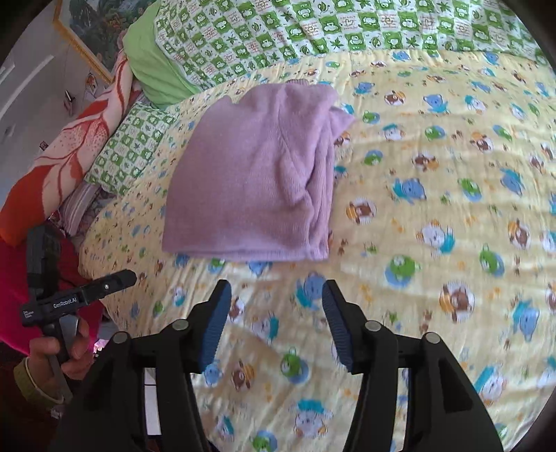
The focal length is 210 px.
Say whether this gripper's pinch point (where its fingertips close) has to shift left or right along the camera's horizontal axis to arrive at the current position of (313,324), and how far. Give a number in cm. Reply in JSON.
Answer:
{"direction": "right", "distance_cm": 2.9}

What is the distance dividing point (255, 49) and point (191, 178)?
0.39m

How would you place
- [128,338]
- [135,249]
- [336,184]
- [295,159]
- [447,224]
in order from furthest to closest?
[135,249] > [336,184] > [295,159] > [447,224] > [128,338]

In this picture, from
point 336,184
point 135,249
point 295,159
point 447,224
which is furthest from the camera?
point 135,249

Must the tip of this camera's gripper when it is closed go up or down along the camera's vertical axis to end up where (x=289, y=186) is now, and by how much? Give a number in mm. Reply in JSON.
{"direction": "up", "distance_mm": 75}

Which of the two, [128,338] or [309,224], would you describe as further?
[309,224]

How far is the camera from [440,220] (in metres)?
0.14

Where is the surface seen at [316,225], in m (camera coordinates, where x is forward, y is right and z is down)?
(0.178, 0.034, -0.003)

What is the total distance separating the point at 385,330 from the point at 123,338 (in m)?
0.10

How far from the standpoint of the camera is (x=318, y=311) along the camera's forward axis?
0.16 meters

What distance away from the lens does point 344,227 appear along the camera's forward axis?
19.5 centimetres

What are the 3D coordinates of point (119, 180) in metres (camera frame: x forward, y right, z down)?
(0.551, -0.512, -0.160)

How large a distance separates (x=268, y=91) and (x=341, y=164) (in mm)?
160

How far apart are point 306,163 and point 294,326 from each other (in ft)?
0.50

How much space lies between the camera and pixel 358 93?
0.26 metres

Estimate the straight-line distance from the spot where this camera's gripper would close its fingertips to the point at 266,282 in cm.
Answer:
8.4

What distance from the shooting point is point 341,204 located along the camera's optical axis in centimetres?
21.3

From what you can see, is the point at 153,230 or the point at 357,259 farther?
the point at 153,230

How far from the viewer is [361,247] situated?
0.567 feet

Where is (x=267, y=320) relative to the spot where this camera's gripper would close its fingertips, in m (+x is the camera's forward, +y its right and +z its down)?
(0.053, -0.008, 0.047)

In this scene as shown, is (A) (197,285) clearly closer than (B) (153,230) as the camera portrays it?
Yes

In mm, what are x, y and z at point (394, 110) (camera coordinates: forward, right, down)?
(220, 158, -157)

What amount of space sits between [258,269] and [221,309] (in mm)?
128

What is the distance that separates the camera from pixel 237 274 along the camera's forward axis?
0.768 ft

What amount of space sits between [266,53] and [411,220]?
18.96 inches

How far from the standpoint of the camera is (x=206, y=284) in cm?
24.3

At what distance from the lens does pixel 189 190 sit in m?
0.25
